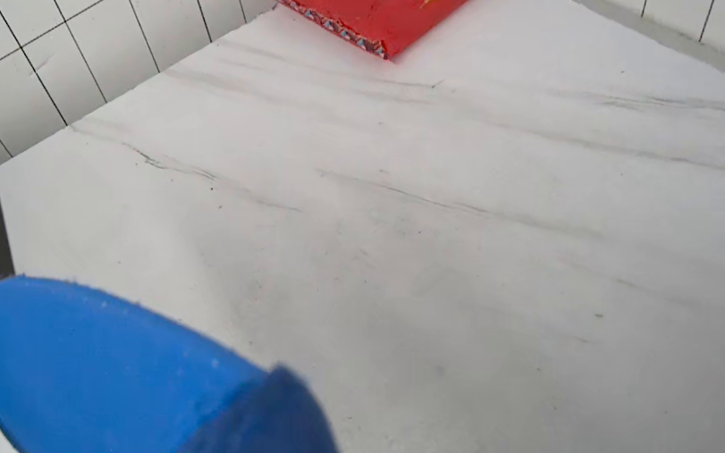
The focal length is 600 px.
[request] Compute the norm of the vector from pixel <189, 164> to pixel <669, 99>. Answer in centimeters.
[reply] Roughly 42.7 centimeters
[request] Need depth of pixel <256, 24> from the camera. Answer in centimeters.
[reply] Roughly 74.9 centimeters
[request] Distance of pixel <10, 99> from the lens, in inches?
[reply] Roughly 25.8 inches
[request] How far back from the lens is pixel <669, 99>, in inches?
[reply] Roughly 22.8 inches
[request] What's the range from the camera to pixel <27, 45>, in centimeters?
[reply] Roughly 63.3 centimeters
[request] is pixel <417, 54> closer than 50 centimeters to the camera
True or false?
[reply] False
